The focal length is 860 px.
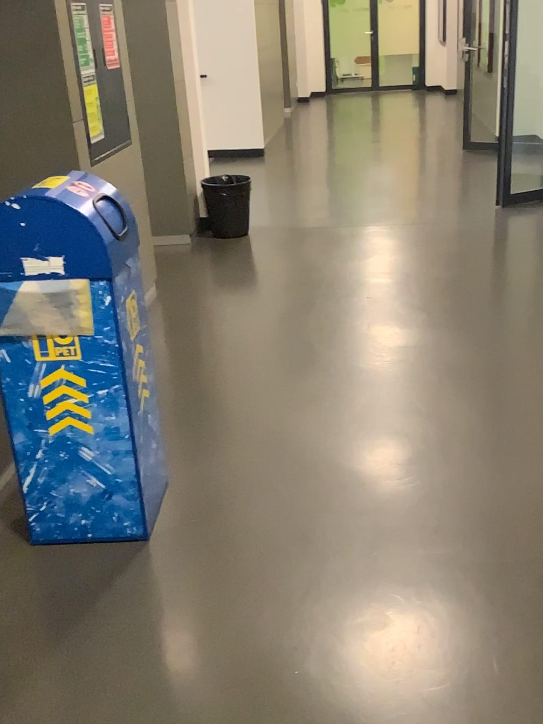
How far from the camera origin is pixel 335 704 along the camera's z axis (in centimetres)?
199

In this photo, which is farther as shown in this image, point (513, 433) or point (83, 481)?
point (513, 433)

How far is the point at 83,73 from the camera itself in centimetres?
393

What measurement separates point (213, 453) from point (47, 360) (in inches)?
37.0

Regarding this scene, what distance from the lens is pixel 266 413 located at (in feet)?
11.5

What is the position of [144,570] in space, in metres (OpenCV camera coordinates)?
(-0.37, 0.61, 2.55)

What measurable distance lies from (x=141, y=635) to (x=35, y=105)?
2503 millimetres

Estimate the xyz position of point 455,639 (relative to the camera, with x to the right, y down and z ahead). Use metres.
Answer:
(0.47, 0.70, 2.16)

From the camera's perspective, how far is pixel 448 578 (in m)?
2.40

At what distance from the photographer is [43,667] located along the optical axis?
2.17 meters

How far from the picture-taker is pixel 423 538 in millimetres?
2592

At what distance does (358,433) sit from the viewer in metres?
3.28

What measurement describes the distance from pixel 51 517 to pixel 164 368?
144 centimetres

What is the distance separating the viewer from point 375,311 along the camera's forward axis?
4550mm

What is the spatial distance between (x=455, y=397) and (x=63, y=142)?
6.77 ft

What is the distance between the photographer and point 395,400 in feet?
11.5

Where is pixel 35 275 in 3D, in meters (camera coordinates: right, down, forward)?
(-0.63, -0.23, 2.35)

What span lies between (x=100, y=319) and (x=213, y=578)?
810mm

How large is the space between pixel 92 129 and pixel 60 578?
7.84 ft
